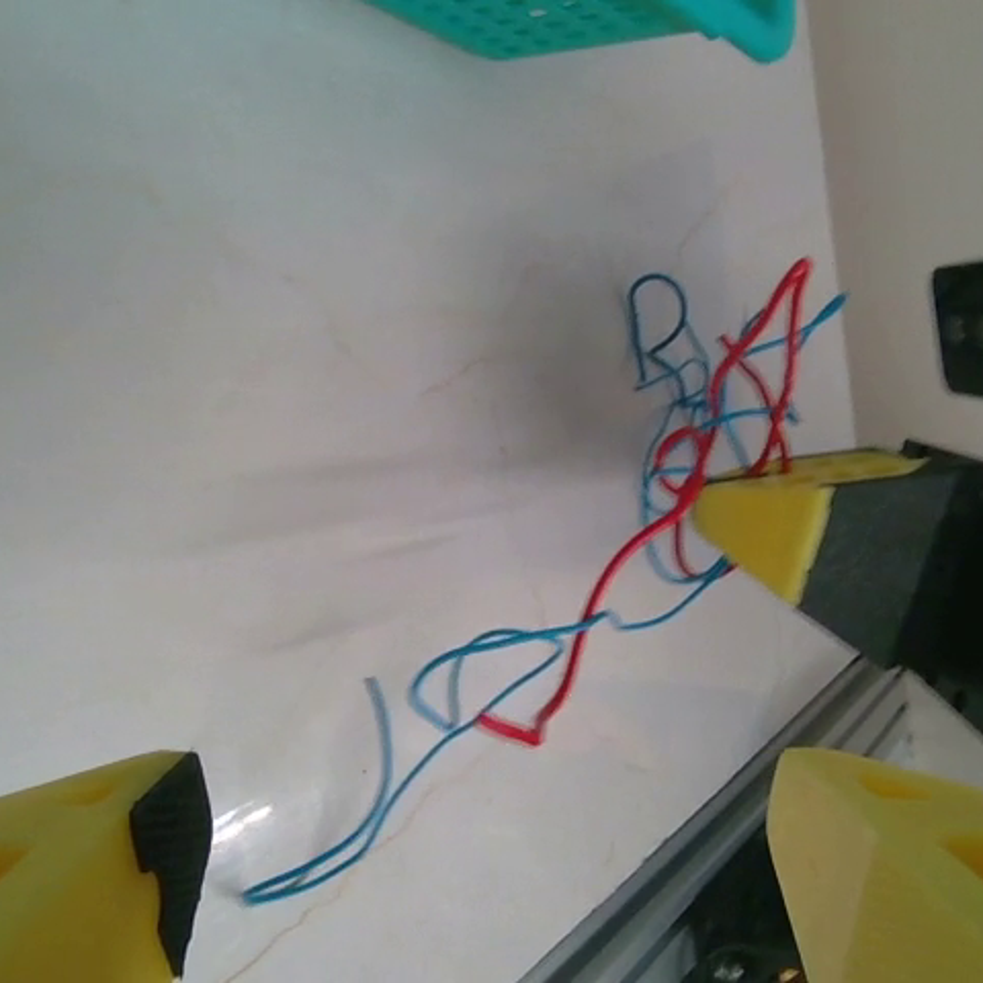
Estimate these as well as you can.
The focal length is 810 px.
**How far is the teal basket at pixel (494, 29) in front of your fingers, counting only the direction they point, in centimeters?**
24.7 cm

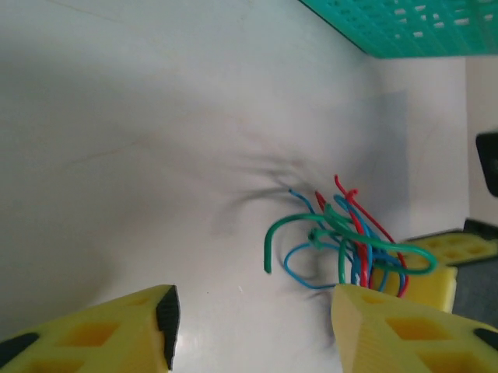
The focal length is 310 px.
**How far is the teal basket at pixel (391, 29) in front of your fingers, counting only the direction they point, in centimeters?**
13.5 cm

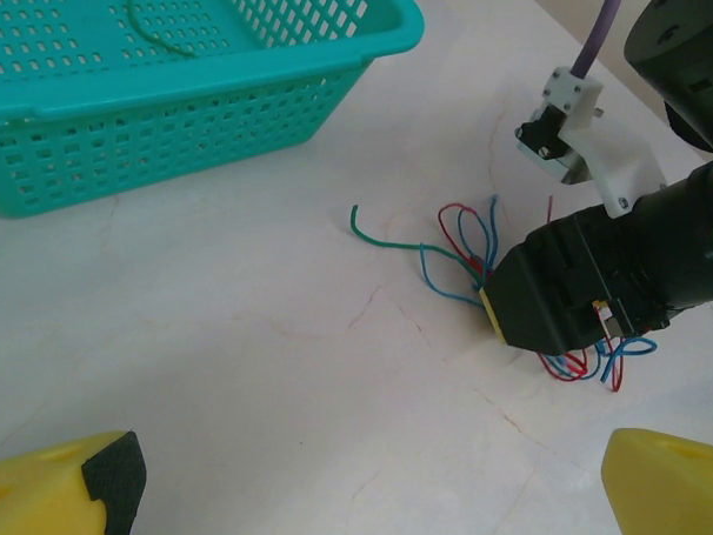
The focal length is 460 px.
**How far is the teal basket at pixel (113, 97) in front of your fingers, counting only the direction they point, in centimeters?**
10.4 cm

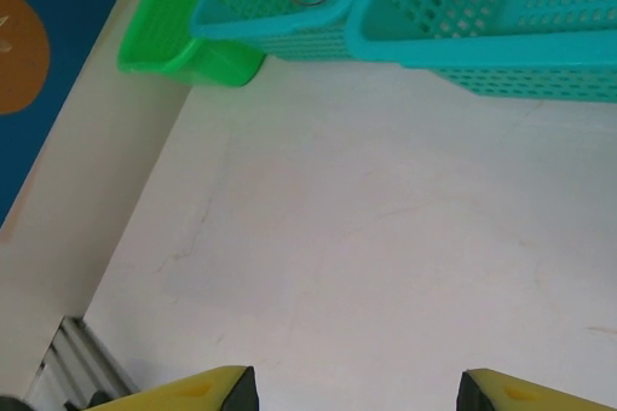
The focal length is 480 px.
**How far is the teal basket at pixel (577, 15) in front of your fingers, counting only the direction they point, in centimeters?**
27.3 cm

